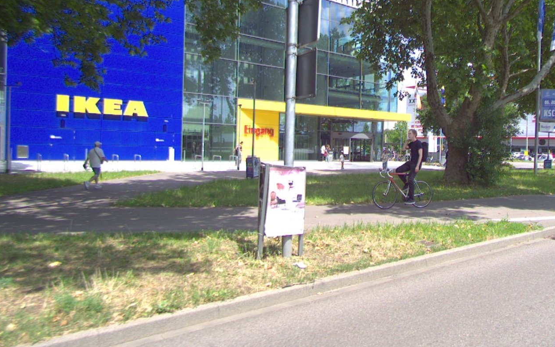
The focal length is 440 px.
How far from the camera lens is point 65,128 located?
30.4m

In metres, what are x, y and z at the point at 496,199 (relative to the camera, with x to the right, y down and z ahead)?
(6.20, 0.71, 11.85)

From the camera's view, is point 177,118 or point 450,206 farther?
point 177,118

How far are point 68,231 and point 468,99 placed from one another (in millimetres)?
12256

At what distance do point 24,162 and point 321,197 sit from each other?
2373cm

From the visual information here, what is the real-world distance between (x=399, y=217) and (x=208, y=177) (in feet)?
50.0

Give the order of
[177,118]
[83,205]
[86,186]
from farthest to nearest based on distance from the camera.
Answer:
[177,118], [86,186], [83,205]

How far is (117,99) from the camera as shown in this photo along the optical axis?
31.9 m

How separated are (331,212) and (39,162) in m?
25.4

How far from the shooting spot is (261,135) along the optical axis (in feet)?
127

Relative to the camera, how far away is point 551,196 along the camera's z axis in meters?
12.2

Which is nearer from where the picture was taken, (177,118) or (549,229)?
(549,229)

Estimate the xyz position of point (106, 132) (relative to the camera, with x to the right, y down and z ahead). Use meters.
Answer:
(-11.73, -2.77, 31.72)

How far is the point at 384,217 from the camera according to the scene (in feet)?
29.7

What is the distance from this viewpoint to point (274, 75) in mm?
51948

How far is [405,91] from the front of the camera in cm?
1682

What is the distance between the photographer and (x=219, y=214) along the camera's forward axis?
10.1 metres

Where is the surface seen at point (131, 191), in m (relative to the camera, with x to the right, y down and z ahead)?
(-5.02, 0.56, 15.93)

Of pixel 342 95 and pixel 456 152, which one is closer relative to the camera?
pixel 456 152

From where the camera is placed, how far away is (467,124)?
14.2 metres

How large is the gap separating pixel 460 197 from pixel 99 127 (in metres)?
26.3

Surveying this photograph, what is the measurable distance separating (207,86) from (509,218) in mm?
49045

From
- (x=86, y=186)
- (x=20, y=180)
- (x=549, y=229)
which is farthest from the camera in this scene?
(x=20, y=180)
